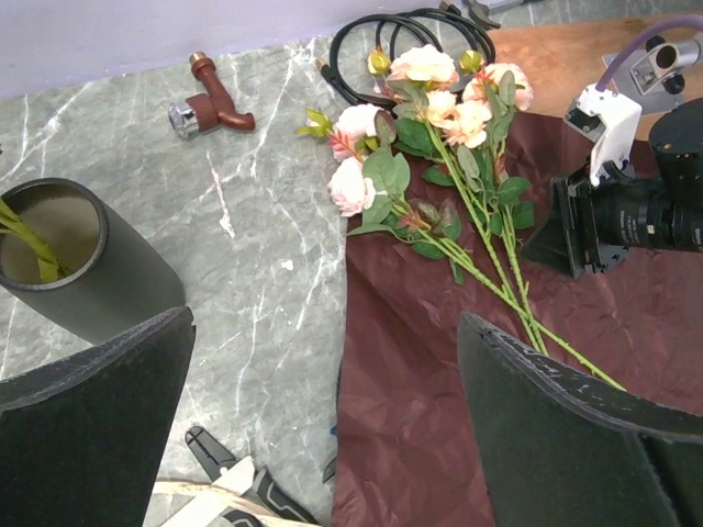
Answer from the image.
### Scanning the picture right to left like Arabic text, which would you reach first, the vase or the pink rose at x=352, y=189?
the pink rose

### If I poke the right side of the pink rose at x=352, y=189, as seen in the image, does it move closer to the vase?
yes

### Scanning this photo from top to bottom, which do you reach first, the vase or the pink rose at x=352, y=189?
the pink rose

